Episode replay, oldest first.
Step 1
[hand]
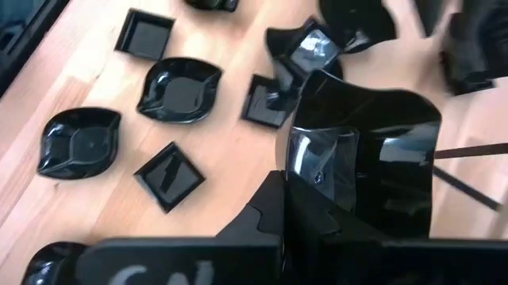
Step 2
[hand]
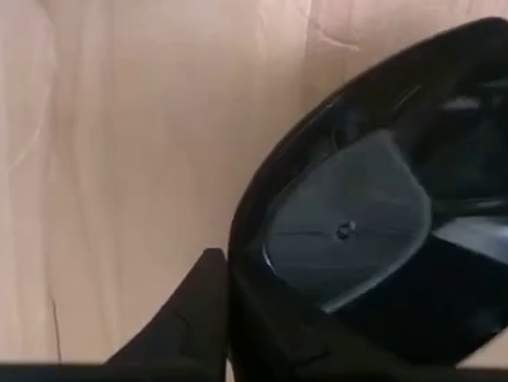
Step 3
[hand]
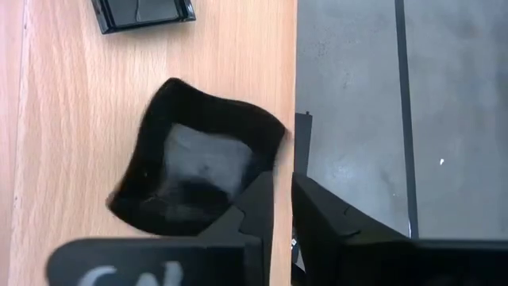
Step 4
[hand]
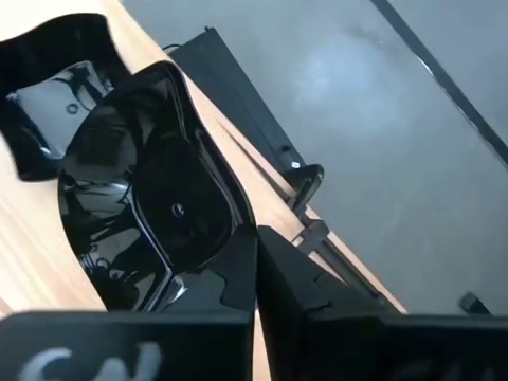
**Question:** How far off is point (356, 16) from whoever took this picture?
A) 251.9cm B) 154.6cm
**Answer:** B

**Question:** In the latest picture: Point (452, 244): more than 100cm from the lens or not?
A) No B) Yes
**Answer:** B

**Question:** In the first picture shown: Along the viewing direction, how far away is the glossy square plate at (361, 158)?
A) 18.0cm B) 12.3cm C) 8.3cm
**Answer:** B

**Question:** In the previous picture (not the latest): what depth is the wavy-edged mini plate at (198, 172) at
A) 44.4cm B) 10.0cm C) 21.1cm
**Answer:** C

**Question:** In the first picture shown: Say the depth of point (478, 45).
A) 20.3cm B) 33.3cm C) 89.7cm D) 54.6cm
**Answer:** B

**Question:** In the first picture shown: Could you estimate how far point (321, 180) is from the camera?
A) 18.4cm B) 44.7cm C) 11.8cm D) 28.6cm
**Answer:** C

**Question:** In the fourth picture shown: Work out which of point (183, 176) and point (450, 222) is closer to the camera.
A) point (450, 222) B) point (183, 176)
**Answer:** B

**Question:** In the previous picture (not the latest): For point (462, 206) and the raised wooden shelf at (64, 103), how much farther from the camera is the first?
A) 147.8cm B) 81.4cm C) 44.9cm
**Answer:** A

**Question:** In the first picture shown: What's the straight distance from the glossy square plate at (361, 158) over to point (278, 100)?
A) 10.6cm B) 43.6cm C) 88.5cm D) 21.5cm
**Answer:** D

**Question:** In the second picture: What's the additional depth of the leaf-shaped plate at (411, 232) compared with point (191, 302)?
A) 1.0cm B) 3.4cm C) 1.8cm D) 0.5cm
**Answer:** B

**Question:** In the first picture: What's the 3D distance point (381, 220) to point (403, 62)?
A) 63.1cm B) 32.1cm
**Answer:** B

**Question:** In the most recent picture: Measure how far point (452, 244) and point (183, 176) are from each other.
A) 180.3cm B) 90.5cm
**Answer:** A

